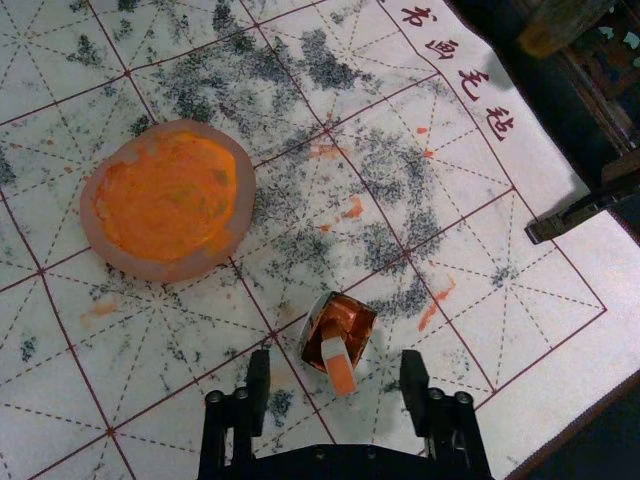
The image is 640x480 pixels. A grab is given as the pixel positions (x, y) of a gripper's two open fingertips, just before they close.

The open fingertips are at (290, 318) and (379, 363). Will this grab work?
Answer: Yes

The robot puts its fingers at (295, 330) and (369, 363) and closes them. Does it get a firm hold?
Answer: Yes

